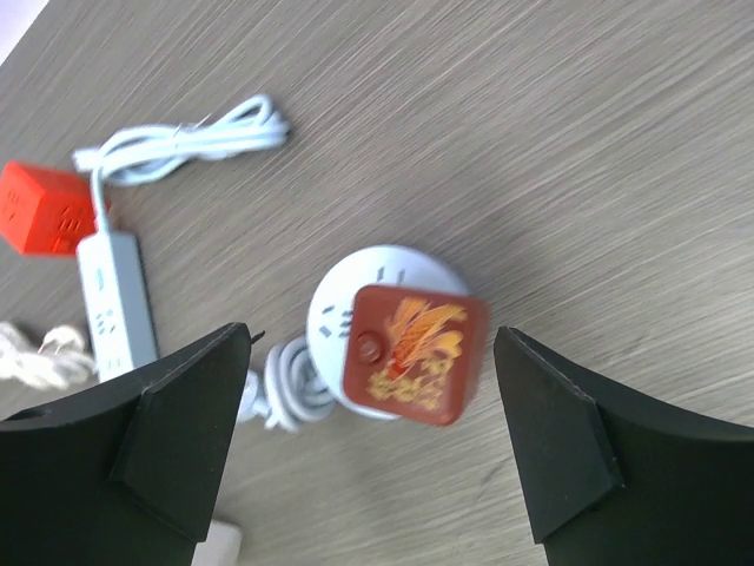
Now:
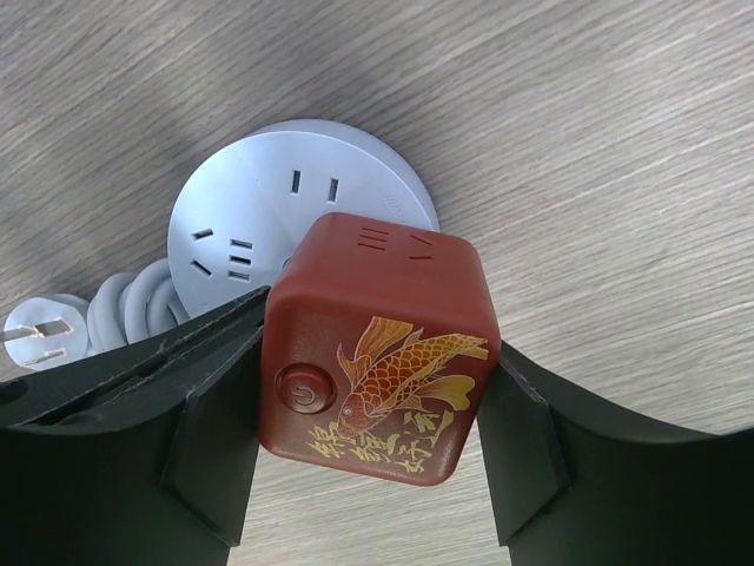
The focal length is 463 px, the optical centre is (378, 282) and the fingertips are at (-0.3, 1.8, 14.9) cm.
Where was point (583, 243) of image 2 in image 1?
[585, 330]
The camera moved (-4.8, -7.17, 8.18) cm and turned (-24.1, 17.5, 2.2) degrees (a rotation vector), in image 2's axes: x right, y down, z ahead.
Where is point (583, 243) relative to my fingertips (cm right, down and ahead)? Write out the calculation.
In image 1: (585, 330)
Lens distortion: small
Without the rotation = (585, 330) rotated by (24.1, -17.5, -2.2) degrees = (433, 128)
Shift in x = 433 − 583 = -150 px
Pixels from centre = 433 − 378 = 55 px
Depth = (focal length × move right − pixels from centre × move ahead) ÷ shift = (463 × (-4.8) − 55 × 8.18) ÷ (-150) = (-2222.4 − 449.9) ÷ (-150) = -2672.3 ÷ (-150) = 17.8 cm
Right of the camera = (x − centre x) × depth ÷ focal length = (583 − 378) × 17.8 ÷ 463 = 7.9 cm
Down from the camera = (y − centre y) × depth ÷ focal length = (243 − 282) × 17.8 ÷ 463 = -1.5 cm
Offset = (right, down, depth) − fingertips = (7.9, -1.5, 17.8) − (-0.3, 1.8, 14.9) = (8.2, -3.3, 2.9) cm
Is that point where the fingertips would close? no
